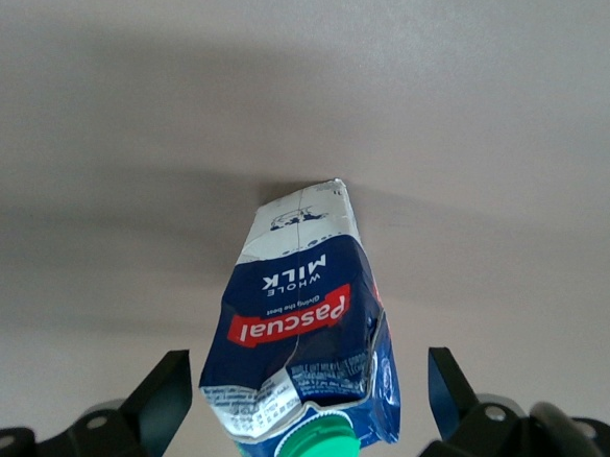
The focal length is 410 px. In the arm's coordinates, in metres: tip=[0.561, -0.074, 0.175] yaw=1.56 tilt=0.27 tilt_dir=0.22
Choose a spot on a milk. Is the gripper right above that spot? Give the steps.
Milk: pixel (302, 317)
Spot straight below the gripper: (309, 355)
Offset right in the picture: about -0.002 m
Offset up in the picture: about 0.016 m
Picture right, in the arm's axes = (cos(yaw), sin(yaw)) = (cos(1.56), sin(1.56)) = (0.011, 1.000)
Picture up, in the arm's axes = (-sin(yaw), cos(yaw)) = (-1.000, 0.011)
Move = offset right * picture right + offset up * picture up = -0.002 * (0.011, 1.000) + 0.016 * (-1.000, 0.011) = (-0.016, -0.002) m
Target = tip + move = (0.561, -0.074) + (-0.016, -0.002) = (0.545, -0.076) m
Distance to move = sqrt((-0.016)^2 + (-0.002)^2) = 0.016 m
Lined up (within 0.02 m)? 0.016 < 0.02, so yes
